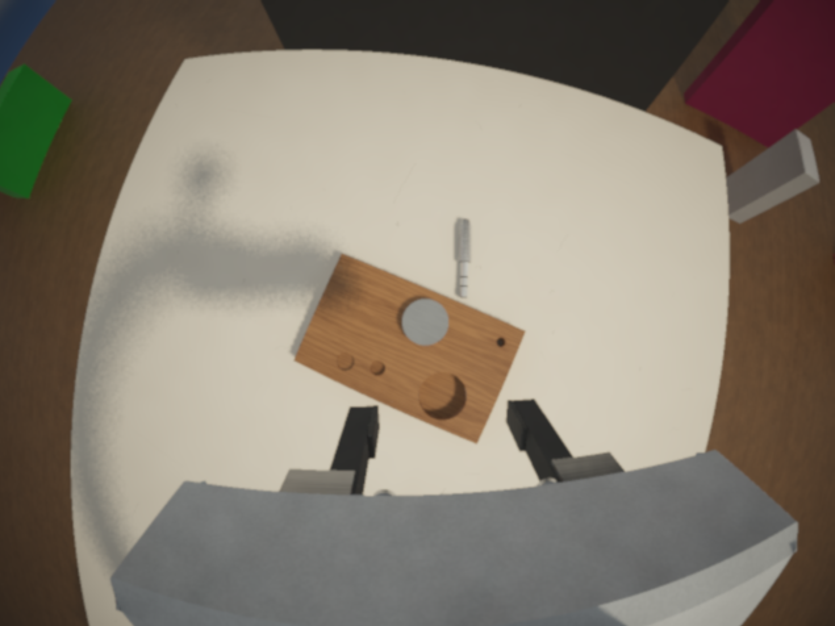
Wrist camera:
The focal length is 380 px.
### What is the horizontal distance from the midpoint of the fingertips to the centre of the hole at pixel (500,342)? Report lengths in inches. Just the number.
2.3

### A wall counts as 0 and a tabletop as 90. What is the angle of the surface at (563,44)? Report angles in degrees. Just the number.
0

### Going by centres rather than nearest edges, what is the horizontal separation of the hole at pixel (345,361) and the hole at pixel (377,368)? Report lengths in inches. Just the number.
1.0

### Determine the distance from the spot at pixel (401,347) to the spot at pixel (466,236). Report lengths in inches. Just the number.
4.1

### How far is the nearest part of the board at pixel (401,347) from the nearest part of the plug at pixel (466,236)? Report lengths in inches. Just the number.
0.2

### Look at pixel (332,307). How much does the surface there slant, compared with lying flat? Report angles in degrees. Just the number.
0

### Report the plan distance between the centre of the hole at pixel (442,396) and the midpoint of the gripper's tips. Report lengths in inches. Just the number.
0.3

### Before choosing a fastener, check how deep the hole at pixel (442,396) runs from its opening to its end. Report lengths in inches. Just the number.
0.6

